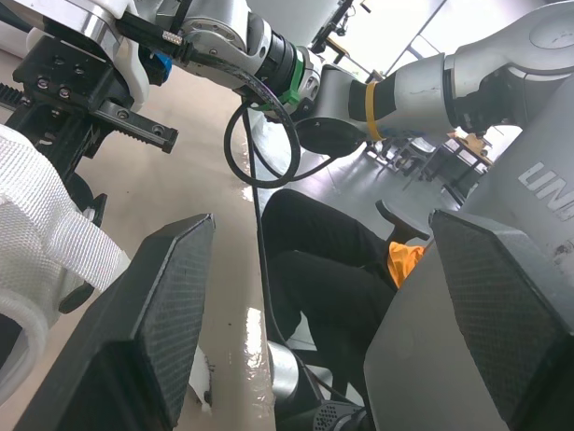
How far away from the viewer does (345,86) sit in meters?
0.353

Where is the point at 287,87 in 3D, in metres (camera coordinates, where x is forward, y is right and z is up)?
(0.322, 0.000, 0.113)

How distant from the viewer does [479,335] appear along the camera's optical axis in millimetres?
79

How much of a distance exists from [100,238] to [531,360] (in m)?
0.114

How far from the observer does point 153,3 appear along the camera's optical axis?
0.245m

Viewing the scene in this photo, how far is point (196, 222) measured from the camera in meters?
0.097

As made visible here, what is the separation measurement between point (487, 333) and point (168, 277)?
66 mm

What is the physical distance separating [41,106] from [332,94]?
24.1cm

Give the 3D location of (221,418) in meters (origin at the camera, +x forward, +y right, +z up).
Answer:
(0.213, -0.038, -0.117)

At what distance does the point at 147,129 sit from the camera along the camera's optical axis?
204 mm

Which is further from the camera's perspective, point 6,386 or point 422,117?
point 422,117

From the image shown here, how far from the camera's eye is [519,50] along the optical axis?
0.260m

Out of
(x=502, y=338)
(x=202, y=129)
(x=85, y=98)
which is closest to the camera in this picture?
(x=502, y=338)

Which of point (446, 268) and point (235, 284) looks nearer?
point (446, 268)

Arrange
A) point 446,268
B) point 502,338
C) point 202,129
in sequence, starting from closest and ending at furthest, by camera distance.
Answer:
point 502,338
point 446,268
point 202,129

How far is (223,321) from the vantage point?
261 millimetres

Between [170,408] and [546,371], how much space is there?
2.60 inches

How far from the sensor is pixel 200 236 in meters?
0.096

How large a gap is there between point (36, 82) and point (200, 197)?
0.594ft

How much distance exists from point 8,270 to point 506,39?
32.9 centimetres

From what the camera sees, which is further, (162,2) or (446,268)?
(162,2)

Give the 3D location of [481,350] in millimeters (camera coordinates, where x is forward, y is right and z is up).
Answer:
(79, 42, -29)

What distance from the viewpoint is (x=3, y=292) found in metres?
0.108
